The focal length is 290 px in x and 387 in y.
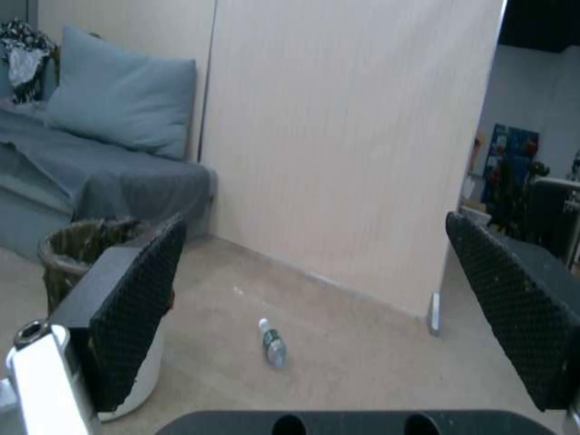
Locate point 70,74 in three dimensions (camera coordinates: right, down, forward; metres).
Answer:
(-1.071, -0.525, 1.428)

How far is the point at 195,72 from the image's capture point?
157.5cm

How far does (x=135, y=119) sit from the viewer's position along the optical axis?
4.715 feet

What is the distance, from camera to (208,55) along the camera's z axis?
1.55 meters

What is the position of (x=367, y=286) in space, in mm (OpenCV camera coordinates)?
(376, 250, 1423)

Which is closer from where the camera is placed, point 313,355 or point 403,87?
point 313,355

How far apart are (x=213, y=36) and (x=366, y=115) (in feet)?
2.78

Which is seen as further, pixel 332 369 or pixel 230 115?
pixel 230 115

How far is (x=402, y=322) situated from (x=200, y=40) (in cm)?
144.6

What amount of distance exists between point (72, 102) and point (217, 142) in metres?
0.68

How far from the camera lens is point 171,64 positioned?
5.042 feet

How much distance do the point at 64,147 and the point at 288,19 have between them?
1019 millimetres

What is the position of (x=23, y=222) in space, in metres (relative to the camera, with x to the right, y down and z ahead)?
(-0.882, 0.013, 0.971)

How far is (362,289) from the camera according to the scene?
56.46 inches

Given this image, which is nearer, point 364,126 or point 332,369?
point 332,369

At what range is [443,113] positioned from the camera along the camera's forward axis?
124.1 centimetres

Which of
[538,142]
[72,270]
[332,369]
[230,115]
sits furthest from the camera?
[538,142]

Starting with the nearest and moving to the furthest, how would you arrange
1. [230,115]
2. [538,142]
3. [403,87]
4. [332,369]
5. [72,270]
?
[72,270] → [332,369] → [403,87] → [230,115] → [538,142]

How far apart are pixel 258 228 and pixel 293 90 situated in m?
0.56

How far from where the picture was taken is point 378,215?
1.37m

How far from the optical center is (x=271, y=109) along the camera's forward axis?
4.837 feet

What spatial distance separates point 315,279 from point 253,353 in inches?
25.60

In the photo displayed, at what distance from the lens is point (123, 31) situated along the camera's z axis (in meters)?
1.67
